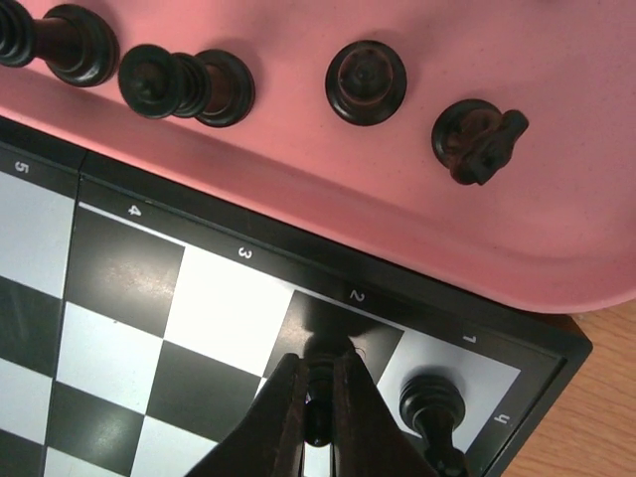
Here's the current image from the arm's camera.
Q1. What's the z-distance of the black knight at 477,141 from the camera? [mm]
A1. The depth is 75 millimetres.

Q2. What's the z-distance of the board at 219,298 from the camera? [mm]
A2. The depth is 109 millimetres.

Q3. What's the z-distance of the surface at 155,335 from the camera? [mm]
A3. The depth is 116 millimetres.

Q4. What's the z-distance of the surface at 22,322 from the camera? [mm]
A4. The depth is 121 millimetres.

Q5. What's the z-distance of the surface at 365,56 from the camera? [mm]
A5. The depth is 69 millimetres.

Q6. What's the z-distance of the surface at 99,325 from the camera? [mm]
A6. The depth is 117 millimetres.

